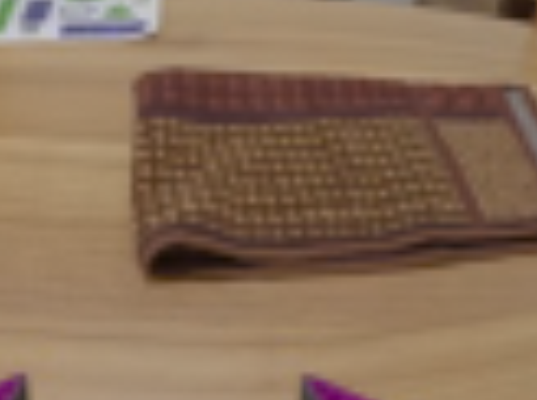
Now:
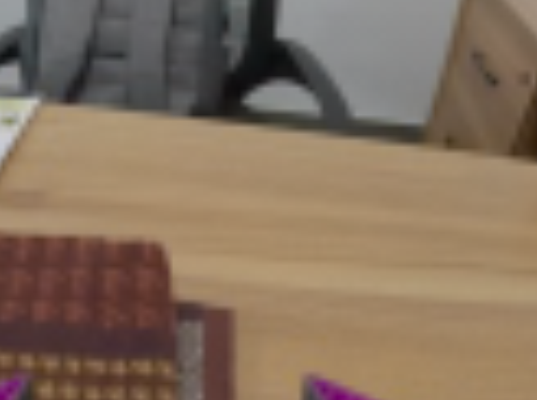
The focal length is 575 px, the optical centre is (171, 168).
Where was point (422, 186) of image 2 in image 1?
[449, 31]
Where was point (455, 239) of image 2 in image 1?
[480, 60]
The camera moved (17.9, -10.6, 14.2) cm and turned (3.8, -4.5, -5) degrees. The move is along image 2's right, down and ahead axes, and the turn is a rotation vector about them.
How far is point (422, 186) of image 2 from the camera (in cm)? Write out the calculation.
Same point in image 1: (449, 31)
Lens distortion: too large to triangulate
Estimated depth ≈ 45.3 cm
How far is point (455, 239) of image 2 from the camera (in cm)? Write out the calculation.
Same point in image 1: (480, 60)
Lens distortion: too large to triangulate
Estimated depth ≈ 40.5 cm
